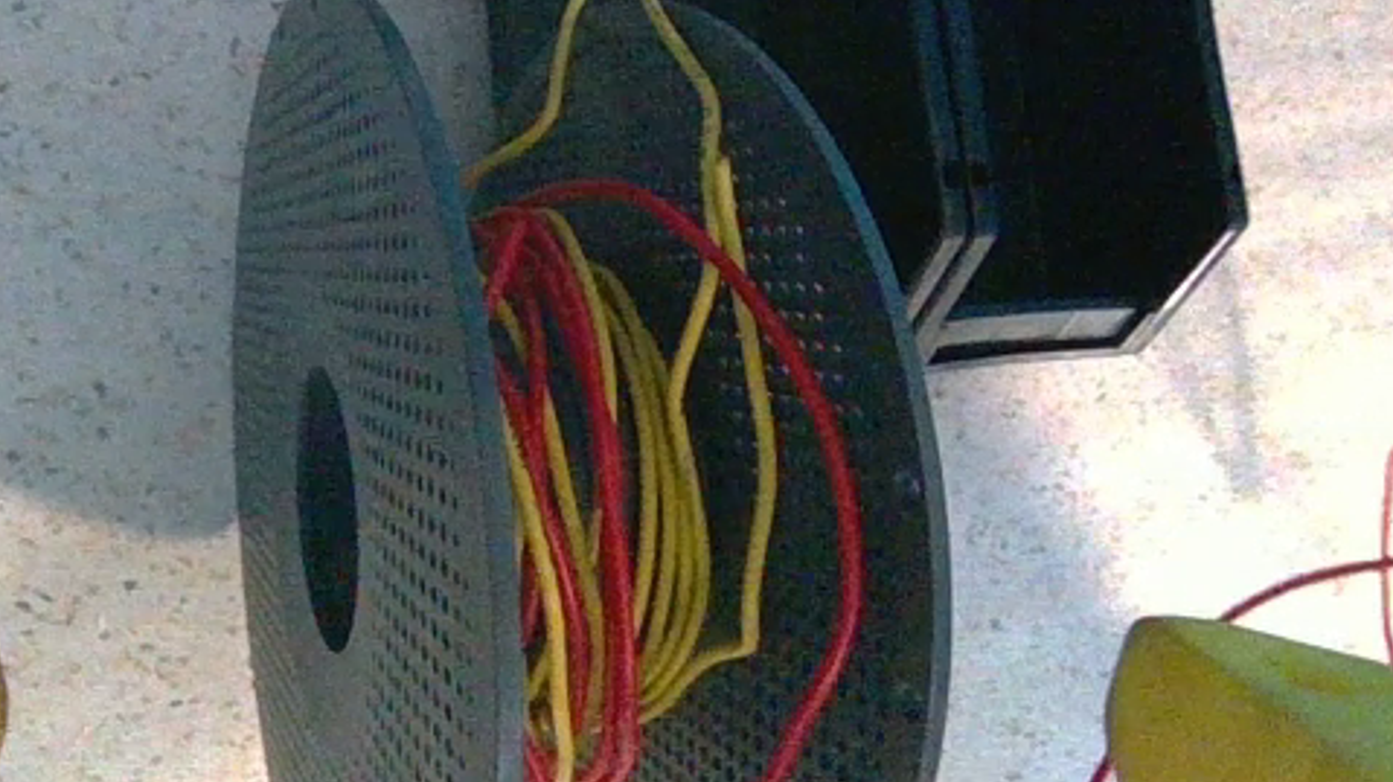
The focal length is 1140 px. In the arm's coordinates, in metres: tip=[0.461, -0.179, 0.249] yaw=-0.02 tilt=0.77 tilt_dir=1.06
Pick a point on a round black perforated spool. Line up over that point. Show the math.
Round black perforated spool: pixel (356, 338)
Spot straight below the gripper: (193, 529)
Error right in the picture ~ 0.006 m
Error up in the picture ~ 0.037 m
Picture right, in the arm's axes = (cos(yaw), sin(yaw)) = (cos(-0.02), sin(-0.02)) = (1.000, -0.020)
Picture up, in the arm's axes = (-sin(yaw), cos(yaw)) = (0.020, 1.000)
Move = error right * picture right + error up * picture up = 0.006 * (1.000, -0.020) + 0.037 * (0.020, 1.000) = (0.007, 0.037) m
Target = tip + move = (0.461, -0.179) + (0.007, 0.037) = (0.468, -0.142) m
Distance to move = sqrt(0.007**2 + 0.037**2) = 0.038 m
Lined up before the move (within 0.02 m)? 0.038 >= 0.02, so no
